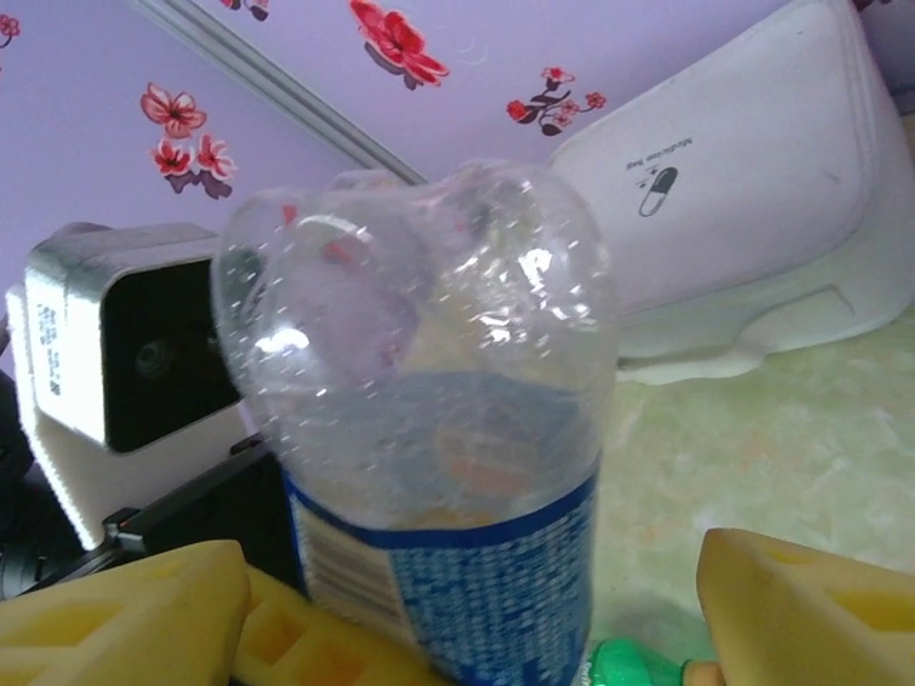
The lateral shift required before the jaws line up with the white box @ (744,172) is 174 mm to the right.
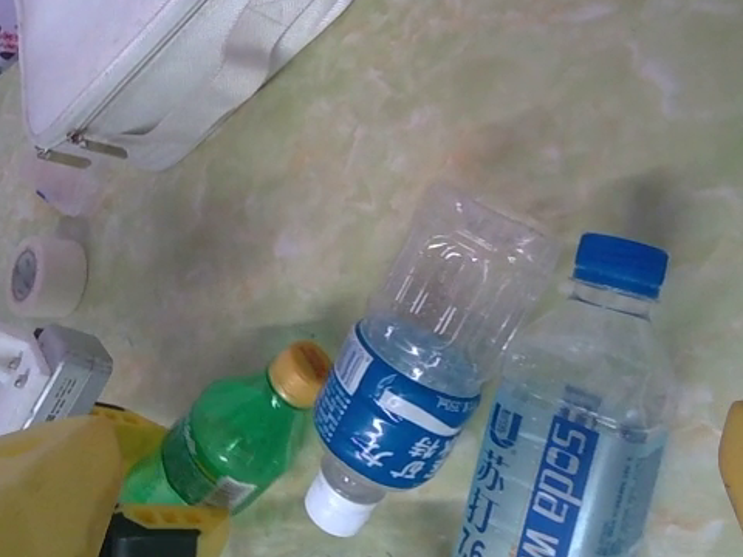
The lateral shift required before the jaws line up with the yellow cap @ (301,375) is 53 mm to the left.
